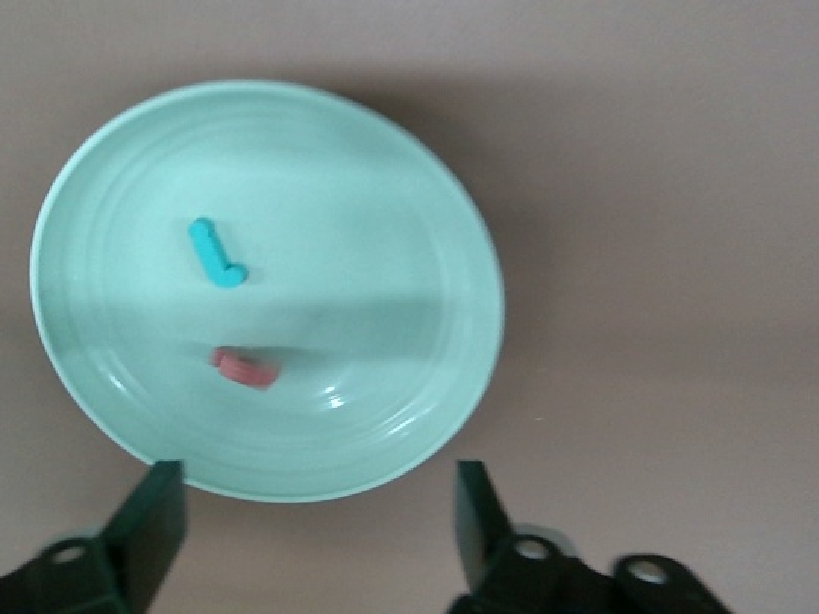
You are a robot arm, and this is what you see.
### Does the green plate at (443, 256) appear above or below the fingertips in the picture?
above

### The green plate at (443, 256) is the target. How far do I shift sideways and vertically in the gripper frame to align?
0.046 m right; 0.057 m up

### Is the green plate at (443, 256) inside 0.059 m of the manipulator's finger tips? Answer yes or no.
no

